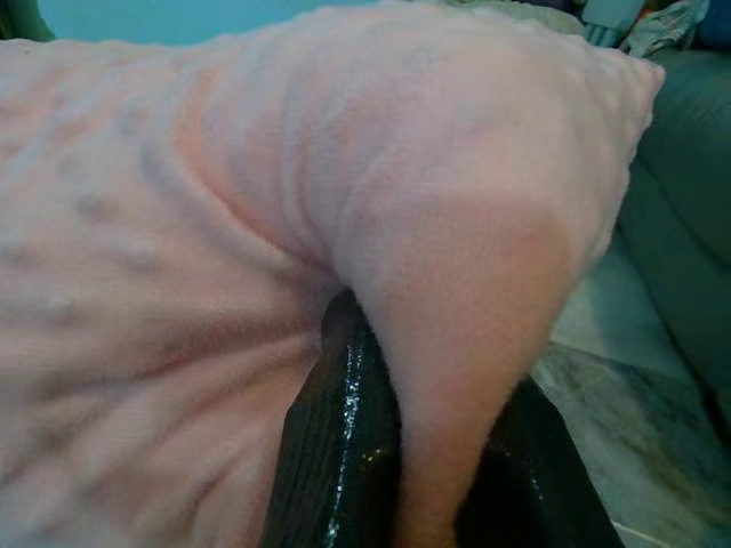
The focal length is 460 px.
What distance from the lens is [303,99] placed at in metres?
0.088

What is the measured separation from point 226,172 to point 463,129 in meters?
0.054

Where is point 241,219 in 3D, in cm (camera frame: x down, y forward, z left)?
(-1.1, 10.0, 2.6)

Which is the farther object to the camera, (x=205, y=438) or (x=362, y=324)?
(x=205, y=438)

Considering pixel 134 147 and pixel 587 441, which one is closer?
pixel 134 147

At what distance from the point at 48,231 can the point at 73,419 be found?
4.0 cm

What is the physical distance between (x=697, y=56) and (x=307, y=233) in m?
1.116

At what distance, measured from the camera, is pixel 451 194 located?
6.2 cm

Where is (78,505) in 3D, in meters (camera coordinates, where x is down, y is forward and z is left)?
(0.045, 0.090, 0.055)

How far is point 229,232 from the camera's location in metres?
0.100

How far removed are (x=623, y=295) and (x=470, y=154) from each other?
1.074 meters

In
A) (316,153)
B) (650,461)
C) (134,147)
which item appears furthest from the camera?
(650,461)

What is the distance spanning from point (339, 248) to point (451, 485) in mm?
40

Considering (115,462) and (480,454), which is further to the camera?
(115,462)

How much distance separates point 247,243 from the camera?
99 mm

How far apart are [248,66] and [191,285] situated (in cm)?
5.1

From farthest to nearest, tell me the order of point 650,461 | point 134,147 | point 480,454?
point 650,461, point 134,147, point 480,454

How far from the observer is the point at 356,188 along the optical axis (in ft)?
0.244

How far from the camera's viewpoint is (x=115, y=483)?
0.091m

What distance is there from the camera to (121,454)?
0.303ft

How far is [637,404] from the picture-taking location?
75.1 cm

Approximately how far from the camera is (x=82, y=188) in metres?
0.105

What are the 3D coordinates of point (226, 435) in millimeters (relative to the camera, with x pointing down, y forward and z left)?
(34, 95, 28)
